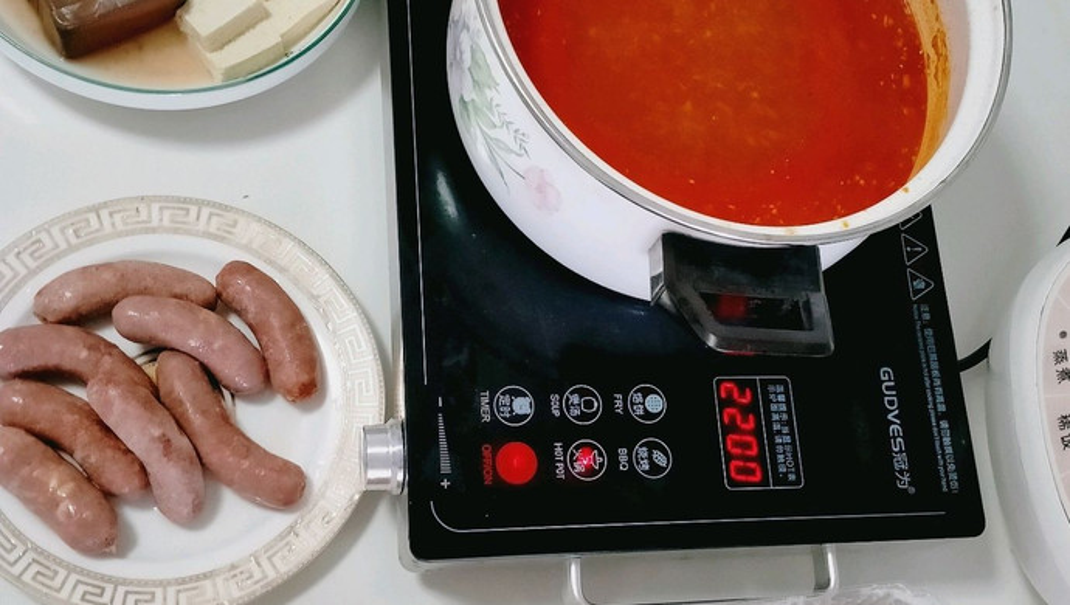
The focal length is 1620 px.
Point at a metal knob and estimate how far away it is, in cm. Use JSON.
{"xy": [385, 456], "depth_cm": 79.6}
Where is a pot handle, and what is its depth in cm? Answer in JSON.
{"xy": [745, 295], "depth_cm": 71.8}
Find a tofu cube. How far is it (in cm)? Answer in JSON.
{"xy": [247, 51], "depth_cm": 85.4}
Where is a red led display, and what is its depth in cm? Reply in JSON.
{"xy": [757, 432], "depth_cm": 83.1}
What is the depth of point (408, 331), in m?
0.82
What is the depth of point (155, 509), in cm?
80.6
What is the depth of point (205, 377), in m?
0.82
